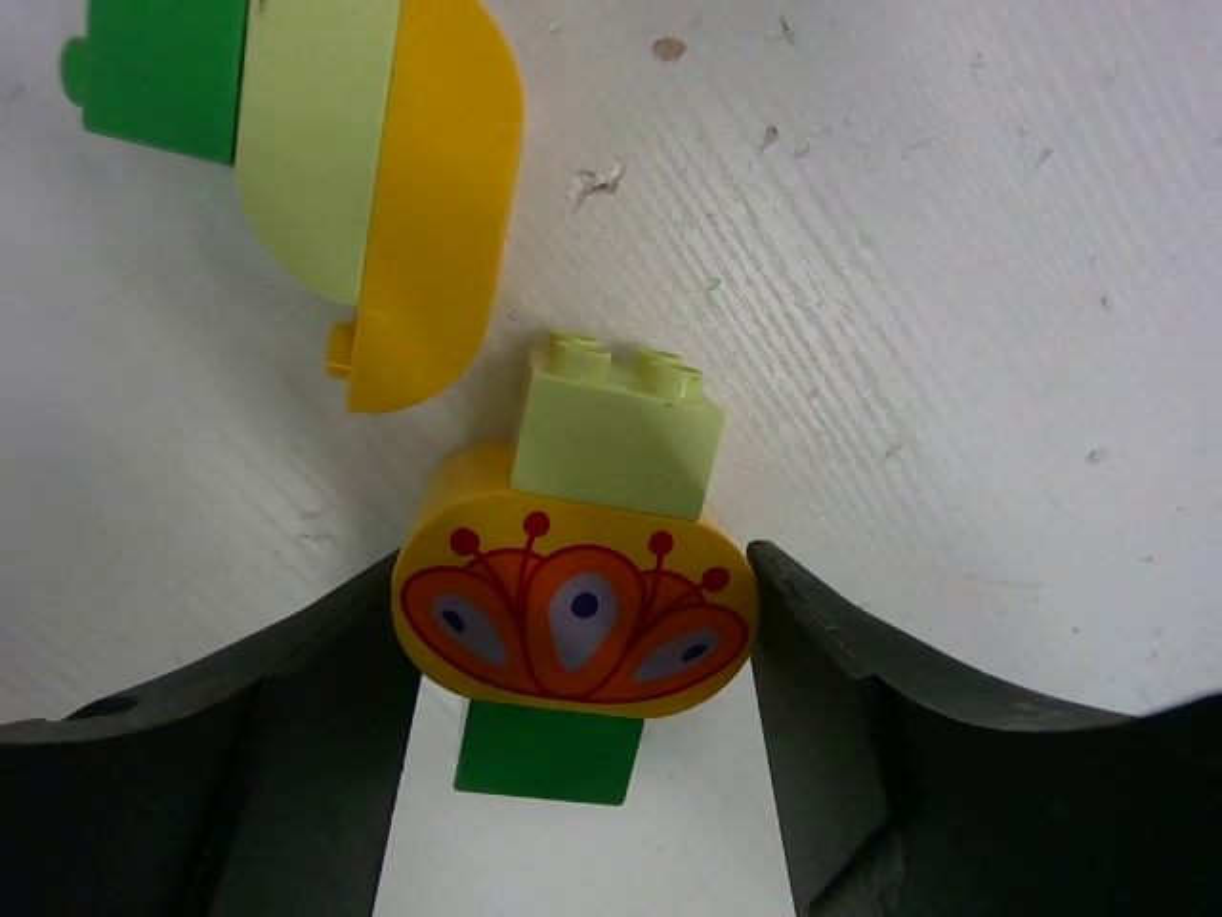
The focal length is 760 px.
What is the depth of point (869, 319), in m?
0.15
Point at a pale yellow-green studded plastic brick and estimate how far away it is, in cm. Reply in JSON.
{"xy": [613, 434], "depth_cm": 11.8}
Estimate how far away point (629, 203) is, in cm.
14.2
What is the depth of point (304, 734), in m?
0.09
